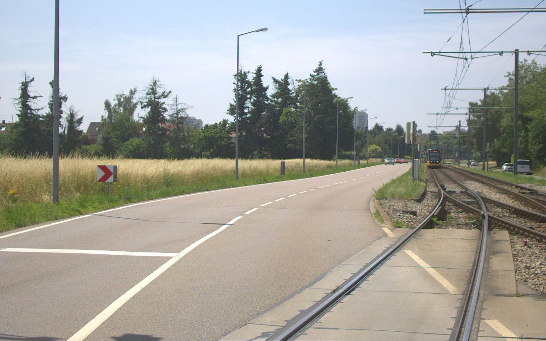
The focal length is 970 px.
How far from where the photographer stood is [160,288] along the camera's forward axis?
36.8 feet

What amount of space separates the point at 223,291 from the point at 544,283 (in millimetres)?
4137

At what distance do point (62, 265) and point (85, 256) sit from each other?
105cm

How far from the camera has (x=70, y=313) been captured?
937 centimetres

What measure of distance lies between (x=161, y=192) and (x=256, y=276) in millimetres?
21637

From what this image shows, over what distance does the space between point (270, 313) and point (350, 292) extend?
77.4 inches

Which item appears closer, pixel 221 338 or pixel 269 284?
pixel 221 338

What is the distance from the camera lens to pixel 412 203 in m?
32.4

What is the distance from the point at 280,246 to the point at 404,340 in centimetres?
805

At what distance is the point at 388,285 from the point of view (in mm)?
11965

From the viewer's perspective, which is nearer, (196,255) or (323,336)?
(323,336)

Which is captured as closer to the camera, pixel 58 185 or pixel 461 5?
pixel 58 185

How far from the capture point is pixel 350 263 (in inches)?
559

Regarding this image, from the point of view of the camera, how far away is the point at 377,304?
1021 cm

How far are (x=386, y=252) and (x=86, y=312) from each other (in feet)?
24.1

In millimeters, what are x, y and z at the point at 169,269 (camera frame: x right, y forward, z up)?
(-1348, 12934, -1357)

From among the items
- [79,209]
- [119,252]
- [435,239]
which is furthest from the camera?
[79,209]

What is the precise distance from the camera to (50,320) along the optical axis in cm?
900

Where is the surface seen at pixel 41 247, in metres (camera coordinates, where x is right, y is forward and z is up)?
(-3.61, 15.33, -1.27)

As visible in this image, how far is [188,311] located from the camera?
973 cm

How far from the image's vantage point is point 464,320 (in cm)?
944

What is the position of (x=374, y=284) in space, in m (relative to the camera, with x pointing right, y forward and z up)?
(1.26, 11.91, -1.43)

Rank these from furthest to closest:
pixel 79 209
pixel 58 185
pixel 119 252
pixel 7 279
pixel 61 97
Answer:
pixel 58 185
pixel 61 97
pixel 79 209
pixel 119 252
pixel 7 279
